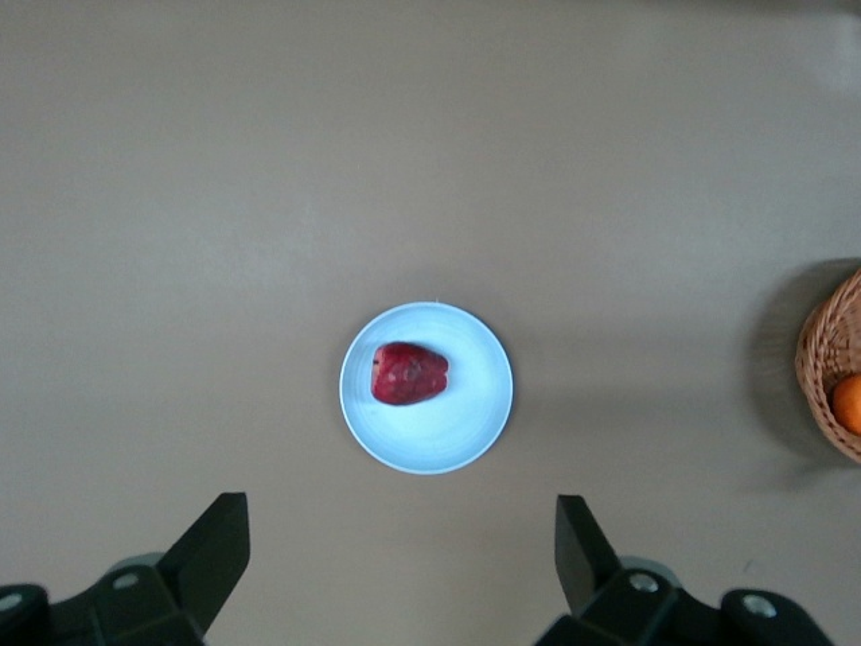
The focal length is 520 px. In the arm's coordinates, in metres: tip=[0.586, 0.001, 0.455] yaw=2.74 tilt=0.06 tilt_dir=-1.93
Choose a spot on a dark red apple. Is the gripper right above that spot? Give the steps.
Dark red apple: pixel (408, 373)
Where the gripper would land: (426, 374)
Offset right in the image ≈ -0.020 m
Offset up in the image ≈ 0.001 m
Image right, in the arm's axes = (cos(yaw), sin(yaw)) = (cos(2.74), sin(2.74)) = (-0.920, 0.391)
Image up, in the arm's axes = (-sin(yaw), cos(yaw)) = (-0.391, -0.920)
Move = offset right × image right + offset up × image up = -0.020 × (-0.920, 0.391) + 0.001 × (-0.391, -0.920) = (0.018, -0.009) m
New position = tip + move = (0.586, 0.001) + (0.018, -0.009) = (0.604, -0.008) m
Length of the move = √(0.018² + (-0.009)²) = 0.02012 m
Lined up (within 0.02 m)? 0.02012 ≥ 0.02, so no
